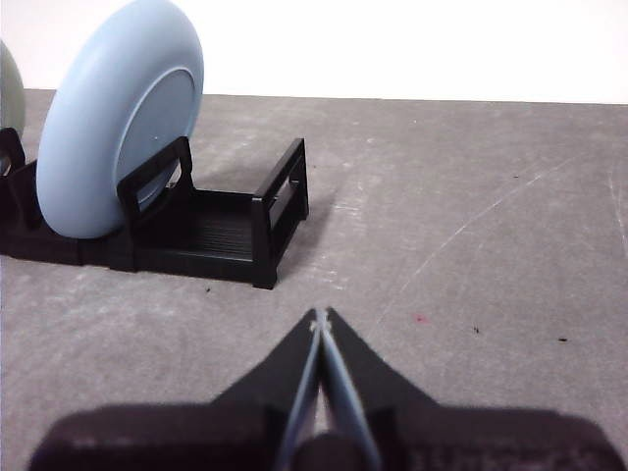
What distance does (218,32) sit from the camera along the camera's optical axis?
751 millimetres

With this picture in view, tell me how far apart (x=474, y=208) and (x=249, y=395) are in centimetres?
38.7

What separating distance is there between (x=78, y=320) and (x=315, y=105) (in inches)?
20.50

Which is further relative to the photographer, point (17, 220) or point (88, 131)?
point (17, 220)

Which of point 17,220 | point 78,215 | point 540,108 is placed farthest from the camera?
point 540,108

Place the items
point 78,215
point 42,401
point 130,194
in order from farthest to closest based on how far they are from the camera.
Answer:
point 130,194 → point 78,215 → point 42,401

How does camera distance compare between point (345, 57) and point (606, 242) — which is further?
point (345, 57)

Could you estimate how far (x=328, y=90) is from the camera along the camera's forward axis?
0.768 meters

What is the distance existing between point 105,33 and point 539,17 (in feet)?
2.064

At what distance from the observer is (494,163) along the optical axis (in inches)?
20.26

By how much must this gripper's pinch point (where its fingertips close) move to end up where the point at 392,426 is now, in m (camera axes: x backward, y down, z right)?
(0.075, 0.000, 0.009)

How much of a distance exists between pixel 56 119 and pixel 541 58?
67.9 cm

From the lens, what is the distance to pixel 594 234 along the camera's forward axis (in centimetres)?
38.5

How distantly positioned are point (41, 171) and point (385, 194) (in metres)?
0.302

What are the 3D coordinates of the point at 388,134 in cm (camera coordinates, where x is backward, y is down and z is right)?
(-60.3, -13.6, 9.0)

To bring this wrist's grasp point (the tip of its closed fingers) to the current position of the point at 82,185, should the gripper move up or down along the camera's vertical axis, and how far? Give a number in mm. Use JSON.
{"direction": "up", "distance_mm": 58}

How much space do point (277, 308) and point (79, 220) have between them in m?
0.153

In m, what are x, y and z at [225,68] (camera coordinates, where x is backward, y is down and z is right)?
(-0.780, -0.292, -0.170)

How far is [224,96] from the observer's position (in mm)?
787

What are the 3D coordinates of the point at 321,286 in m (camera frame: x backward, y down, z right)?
(-0.339, 0.040, 0.000)

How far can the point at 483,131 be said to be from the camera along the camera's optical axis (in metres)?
0.602

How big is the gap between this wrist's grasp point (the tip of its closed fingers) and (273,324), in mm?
179

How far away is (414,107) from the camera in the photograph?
70.2 cm

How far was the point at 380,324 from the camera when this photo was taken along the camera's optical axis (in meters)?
0.302

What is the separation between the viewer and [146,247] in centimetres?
35.3

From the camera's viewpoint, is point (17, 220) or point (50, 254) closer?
point (50, 254)

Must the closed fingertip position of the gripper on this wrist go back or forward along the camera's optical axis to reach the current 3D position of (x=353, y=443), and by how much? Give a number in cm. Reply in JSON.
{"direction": "back", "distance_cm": 5.0}
